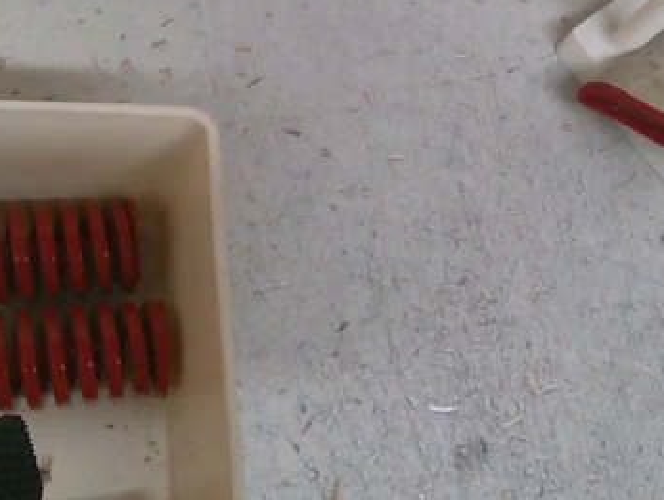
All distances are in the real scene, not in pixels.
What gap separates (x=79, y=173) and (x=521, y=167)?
187 mm

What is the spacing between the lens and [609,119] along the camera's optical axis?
0.35 m

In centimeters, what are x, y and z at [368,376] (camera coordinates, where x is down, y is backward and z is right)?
(4.5, -27.4, 1.3)

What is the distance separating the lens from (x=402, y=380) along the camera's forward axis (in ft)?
0.91

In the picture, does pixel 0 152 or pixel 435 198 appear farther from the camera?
pixel 435 198

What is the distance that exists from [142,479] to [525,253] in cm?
17.2

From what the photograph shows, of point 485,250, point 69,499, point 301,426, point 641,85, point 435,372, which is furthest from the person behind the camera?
point 641,85

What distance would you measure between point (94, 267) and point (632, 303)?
0.22 metres

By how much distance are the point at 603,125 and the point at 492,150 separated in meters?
0.07

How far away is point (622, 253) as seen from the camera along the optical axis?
0.33 meters

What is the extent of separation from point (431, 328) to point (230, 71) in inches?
5.03

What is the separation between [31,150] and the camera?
0.688 ft

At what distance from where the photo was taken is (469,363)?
28.8 centimetres

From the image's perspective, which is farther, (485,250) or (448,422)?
(485,250)

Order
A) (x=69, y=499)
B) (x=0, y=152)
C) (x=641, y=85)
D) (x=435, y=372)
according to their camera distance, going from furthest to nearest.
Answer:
(x=641, y=85) > (x=435, y=372) > (x=69, y=499) > (x=0, y=152)

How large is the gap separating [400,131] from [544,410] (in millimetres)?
126

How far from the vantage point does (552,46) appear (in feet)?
1.15

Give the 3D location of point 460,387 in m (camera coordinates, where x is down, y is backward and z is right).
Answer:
(0.052, -0.283, 0.049)

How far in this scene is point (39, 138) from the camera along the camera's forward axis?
0.20m

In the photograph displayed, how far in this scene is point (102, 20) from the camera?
28.5 centimetres

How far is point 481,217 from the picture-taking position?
0.31 meters

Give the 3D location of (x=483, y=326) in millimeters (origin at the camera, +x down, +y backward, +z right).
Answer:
(30, -294, 60)
